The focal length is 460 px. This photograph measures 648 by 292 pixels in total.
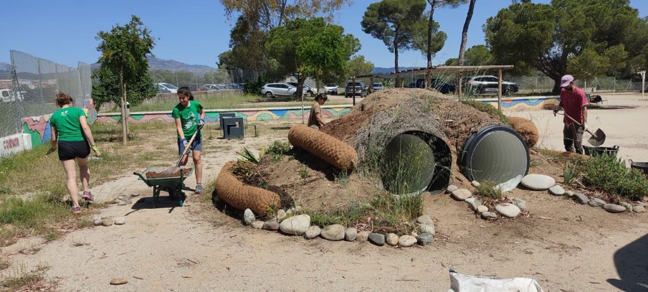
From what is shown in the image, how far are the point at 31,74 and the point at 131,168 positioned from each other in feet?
19.6

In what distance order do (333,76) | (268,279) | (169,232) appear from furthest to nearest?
1. (333,76)
2. (169,232)
3. (268,279)

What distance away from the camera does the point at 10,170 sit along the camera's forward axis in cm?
827

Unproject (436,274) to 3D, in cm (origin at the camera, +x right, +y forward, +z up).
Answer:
(99, 405, -113)

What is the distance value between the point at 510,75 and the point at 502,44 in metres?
8.41

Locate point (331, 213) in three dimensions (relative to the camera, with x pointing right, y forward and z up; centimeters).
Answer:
(8, 535, -79)

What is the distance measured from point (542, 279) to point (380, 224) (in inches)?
67.6

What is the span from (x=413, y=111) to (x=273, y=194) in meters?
2.38

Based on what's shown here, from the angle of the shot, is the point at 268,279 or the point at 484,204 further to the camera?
the point at 484,204

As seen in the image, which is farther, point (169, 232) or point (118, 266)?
point (169, 232)

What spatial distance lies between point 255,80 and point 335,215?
3873 centimetres

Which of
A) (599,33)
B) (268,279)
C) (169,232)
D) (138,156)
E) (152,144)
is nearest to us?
(268,279)

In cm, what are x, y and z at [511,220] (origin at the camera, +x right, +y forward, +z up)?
(220, 539, -87)

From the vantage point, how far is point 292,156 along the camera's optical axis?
7.02 meters

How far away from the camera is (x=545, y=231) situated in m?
5.07

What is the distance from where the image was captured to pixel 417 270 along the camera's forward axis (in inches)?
162

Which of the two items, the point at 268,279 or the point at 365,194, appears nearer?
the point at 268,279

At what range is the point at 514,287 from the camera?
2938 millimetres

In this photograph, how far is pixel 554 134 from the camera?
1295cm

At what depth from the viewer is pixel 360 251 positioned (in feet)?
15.1

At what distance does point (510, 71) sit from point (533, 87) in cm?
1290

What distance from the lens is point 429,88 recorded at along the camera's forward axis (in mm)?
8211

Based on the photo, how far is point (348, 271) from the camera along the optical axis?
4.13m
